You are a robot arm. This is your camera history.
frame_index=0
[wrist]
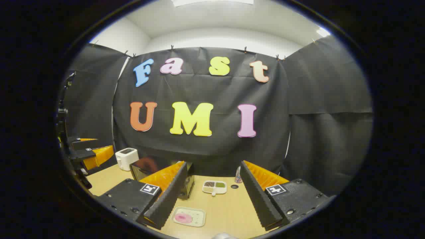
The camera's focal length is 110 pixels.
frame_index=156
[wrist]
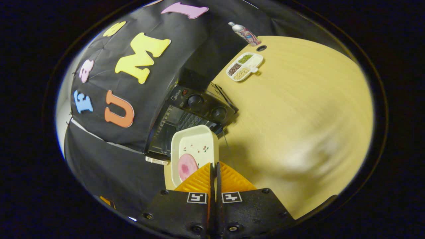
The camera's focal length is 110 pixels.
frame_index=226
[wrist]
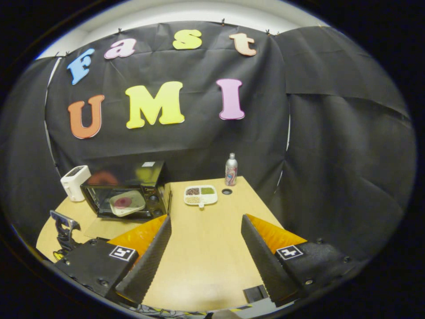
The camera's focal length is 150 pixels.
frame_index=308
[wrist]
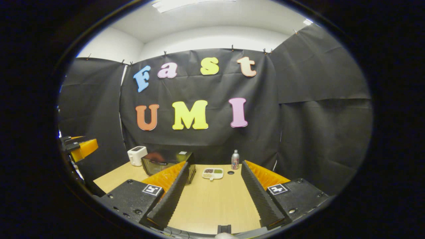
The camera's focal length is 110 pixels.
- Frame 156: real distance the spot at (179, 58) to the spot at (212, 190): 643 mm
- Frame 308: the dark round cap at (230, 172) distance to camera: 720 mm
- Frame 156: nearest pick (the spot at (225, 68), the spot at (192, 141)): The spot at (192, 141)
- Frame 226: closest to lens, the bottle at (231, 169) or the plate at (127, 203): The plate
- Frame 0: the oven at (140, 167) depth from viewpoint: 441 mm
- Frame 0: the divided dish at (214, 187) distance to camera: 570 mm
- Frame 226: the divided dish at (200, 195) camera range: 652 mm
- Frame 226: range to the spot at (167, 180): 634 mm
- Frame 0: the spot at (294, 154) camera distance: 657 mm
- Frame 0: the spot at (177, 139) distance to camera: 833 mm
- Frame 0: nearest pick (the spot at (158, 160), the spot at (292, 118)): The spot at (158, 160)
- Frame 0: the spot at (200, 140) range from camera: 828 mm
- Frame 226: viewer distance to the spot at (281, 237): 88 mm
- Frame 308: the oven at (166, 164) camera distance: 577 mm
